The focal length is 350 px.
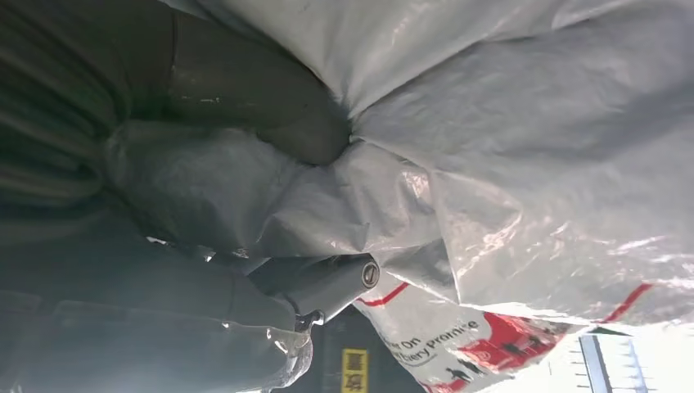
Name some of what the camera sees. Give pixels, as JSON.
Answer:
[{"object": "package", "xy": [531, 164]}]

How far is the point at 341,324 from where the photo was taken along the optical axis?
296 millimetres
